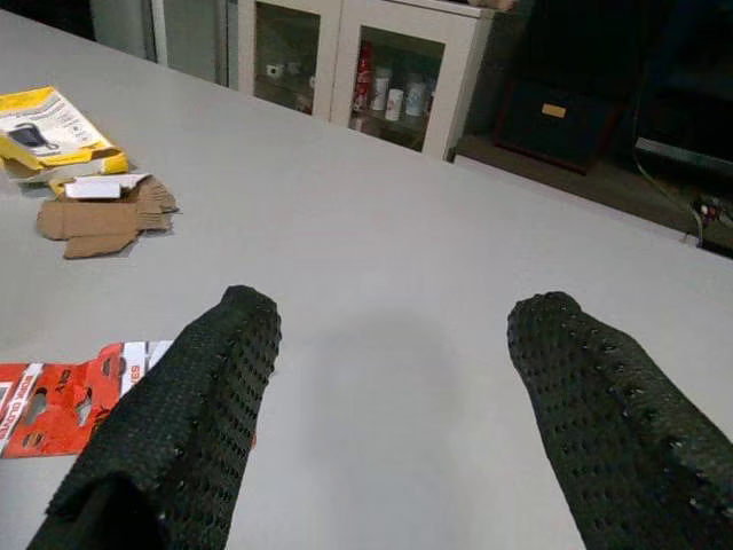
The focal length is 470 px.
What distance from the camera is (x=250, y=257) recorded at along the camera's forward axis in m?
0.368

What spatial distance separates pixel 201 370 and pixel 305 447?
0.593ft

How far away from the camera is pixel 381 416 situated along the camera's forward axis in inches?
9.93

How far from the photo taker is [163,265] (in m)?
0.344

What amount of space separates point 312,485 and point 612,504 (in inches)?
6.83

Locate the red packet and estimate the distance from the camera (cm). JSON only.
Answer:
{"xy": [62, 401], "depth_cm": 23.3}

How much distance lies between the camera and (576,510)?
3.03 inches

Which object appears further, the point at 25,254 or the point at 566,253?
the point at 566,253

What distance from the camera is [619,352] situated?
7.4 centimetres

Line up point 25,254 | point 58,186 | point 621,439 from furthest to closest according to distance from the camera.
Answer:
point 58,186 > point 25,254 > point 621,439

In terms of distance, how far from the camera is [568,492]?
79 millimetres

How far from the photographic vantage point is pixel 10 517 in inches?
7.37

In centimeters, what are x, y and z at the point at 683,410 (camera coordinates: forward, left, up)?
(6.3, -4.4, -2.0)

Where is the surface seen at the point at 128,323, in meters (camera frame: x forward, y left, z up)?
(0.289, 0.150, -0.037)

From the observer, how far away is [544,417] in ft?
0.293

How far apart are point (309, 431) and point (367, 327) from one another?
9.0 centimetres

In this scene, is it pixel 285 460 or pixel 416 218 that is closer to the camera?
pixel 285 460

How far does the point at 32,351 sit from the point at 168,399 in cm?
26.0
